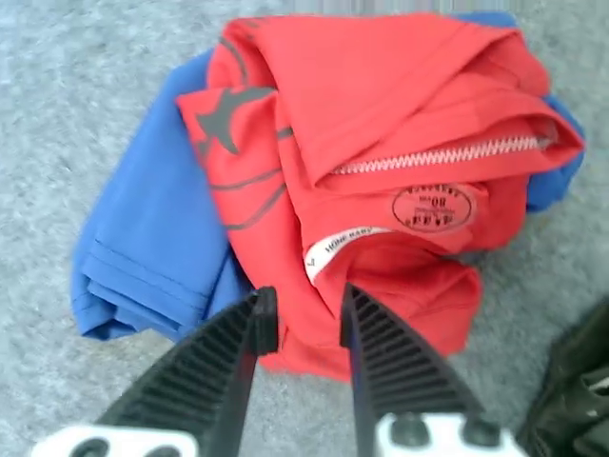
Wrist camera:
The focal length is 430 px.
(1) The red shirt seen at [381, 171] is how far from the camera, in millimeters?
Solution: 173 millimeters.
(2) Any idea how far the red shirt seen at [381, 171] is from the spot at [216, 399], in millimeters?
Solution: 113 millimeters.
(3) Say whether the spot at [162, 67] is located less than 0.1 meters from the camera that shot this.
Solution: Nope.
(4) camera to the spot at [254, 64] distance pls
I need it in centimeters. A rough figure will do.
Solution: 18 centimeters.
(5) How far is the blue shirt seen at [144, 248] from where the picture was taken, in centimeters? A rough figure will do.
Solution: 19 centimeters.
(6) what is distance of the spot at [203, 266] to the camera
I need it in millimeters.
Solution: 194 millimeters.
